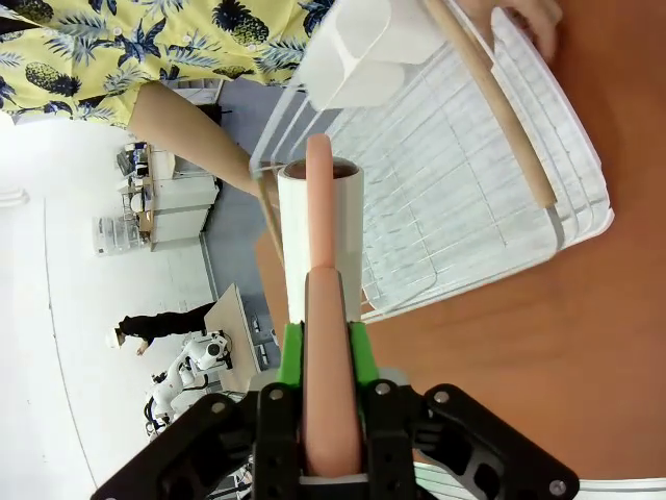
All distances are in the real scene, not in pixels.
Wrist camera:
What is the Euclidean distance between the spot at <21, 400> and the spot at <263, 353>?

~4.183 metres

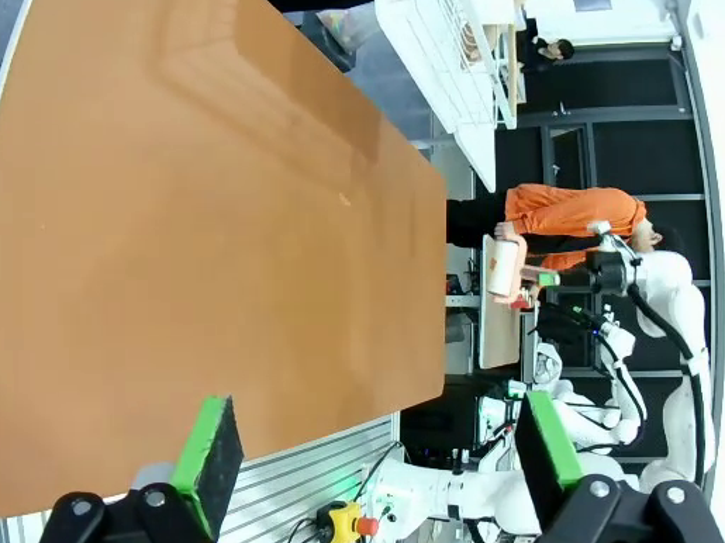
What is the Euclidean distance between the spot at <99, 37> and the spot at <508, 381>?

~1.956 metres

